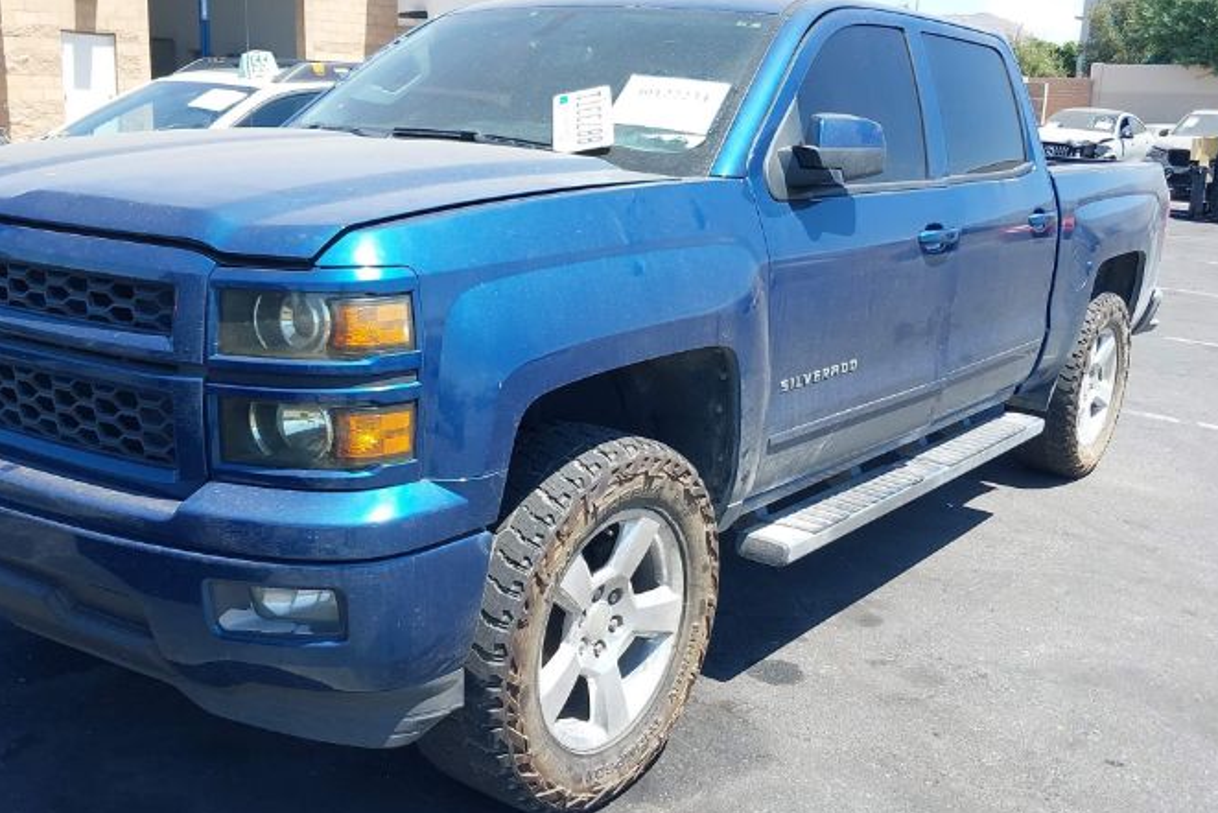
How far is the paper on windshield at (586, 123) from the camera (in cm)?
359.8
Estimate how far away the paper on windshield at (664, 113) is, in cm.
365.4
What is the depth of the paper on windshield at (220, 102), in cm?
816.4
